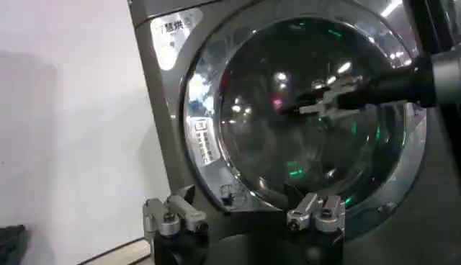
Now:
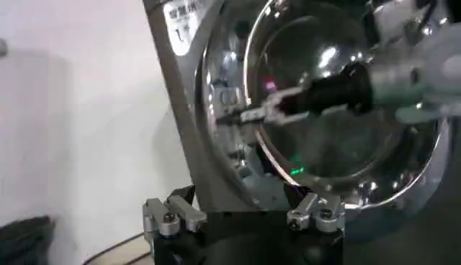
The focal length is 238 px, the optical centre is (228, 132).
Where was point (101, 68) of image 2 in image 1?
[91, 75]
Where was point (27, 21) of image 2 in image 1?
[17, 25]
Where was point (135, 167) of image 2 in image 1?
[119, 176]
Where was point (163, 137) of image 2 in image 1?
[150, 147]
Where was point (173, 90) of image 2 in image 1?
[156, 103]
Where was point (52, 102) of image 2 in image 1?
[38, 107]
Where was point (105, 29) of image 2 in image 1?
[97, 37]
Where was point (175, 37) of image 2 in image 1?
[161, 52]
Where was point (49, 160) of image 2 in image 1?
[29, 166]
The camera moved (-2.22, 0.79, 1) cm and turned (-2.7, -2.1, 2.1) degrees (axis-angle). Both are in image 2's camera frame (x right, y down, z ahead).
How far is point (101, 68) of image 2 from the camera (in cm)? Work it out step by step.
In image 1: (91, 75)
Lens distortion: small
Corrected for the turn = (91, 75) rotated by (2.7, 2.1, -2.1) degrees = (99, 69)
Shift in x = 99 - 101 = -2 px, too small to triangulate
Depth ≈ 138.0 cm
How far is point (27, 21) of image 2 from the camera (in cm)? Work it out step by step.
In image 1: (17, 25)
Lens distortion: small
Corrected for the turn = (17, 25) rotated by (2.7, 2.1, -2.1) degrees = (24, 23)
Shift in x = 24 - 27 = -3 px, too small to triangulate
Depth ≈ 139.9 cm
